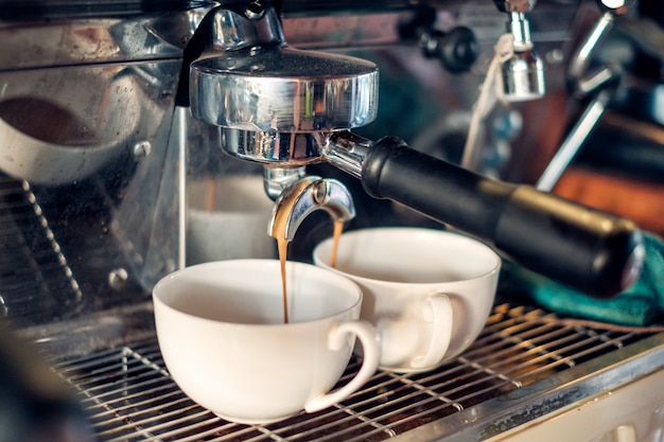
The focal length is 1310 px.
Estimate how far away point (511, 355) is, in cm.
62.5
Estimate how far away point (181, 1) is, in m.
0.564
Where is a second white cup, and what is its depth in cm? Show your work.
Position in the image: (417, 289)
Endpoints: (324, 241), (483, 325)
Apparent size = sqrt((483 - 324)**2 + (325 - 241)**2) = 180 px
True size ~ 8.2 cm
Depth = focal length * true size / apparent size = 1310 * 8.2 / 180 = 59.7 cm
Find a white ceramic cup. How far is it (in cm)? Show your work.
Position in the image: (257, 336)
Endpoints: (157, 325), (378, 351)
Apparent size = sqrt((378 - 157)**2 + (351 - 325)**2) = 223 px
True size ~ 9.1 cm
Depth = focal length * true size / apparent size = 1310 * 9.1 / 223 = 53.5 cm
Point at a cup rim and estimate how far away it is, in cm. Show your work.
Position in the image: (262, 262)
Endpoints: (152, 292), (362, 292)
Apparent size = 362 - 152 = 210 px
True size ~ 9.3 cm
Depth = focal length * true size / apparent size = 1310 * 9.3 / 210 = 58.0 cm
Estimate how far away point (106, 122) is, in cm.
58.4
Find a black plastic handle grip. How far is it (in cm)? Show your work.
Position in the image: (512, 217)
Endpoints: (364, 160), (640, 270)
Apparent size = sqrt((640 - 364)**2 + (270 - 160)**2) = 297 px
True size ~ 10.9 cm
Depth = focal length * true size / apparent size = 1310 * 10.9 / 297 = 48.1 cm
